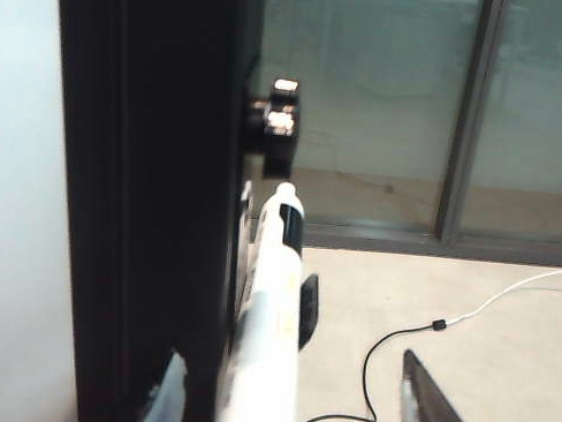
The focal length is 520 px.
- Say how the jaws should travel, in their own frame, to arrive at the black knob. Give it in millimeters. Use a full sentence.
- Getting the fingertips onto the black knob requires moving 6 millimetres to the left, 33 millimetres up and 31 millimetres forward.
